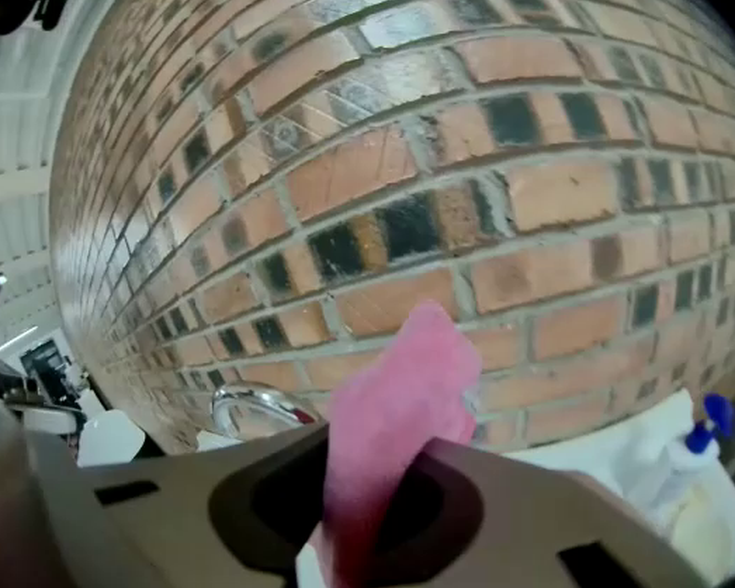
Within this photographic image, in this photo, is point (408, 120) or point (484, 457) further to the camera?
point (408, 120)

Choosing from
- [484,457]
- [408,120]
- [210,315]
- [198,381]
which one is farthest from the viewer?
[198,381]

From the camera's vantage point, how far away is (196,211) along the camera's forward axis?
0.686 ft

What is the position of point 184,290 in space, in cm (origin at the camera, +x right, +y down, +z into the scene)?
(-27.0, -1.1, 25.3)

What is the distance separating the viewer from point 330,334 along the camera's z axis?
0.713ft

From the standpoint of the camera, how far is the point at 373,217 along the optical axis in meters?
0.175

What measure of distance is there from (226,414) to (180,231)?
0.242m

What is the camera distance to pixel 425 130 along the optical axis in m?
0.146

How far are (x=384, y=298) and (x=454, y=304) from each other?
6.3 centimetres

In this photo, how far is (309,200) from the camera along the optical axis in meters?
0.181

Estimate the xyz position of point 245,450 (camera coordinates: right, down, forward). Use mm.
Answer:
(-43, 55, 56)

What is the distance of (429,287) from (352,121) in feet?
0.510

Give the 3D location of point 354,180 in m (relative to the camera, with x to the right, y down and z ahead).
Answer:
(-0.010, -0.095, 0.169)

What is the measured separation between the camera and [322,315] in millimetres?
213

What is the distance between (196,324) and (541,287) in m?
0.436

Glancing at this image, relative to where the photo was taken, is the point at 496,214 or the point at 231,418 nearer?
the point at 496,214

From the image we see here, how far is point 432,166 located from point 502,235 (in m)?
0.077

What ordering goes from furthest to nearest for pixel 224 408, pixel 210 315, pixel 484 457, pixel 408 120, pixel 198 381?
pixel 198 381 → pixel 210 315 → pixel 224 408 → pixel 408 120 → pixel 484 457

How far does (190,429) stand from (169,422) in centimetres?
21.0

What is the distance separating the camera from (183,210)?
21.2 cm

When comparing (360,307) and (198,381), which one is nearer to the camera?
(360,307)

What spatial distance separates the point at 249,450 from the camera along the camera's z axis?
0.057 metres

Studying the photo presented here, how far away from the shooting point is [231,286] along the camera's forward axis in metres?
0.229
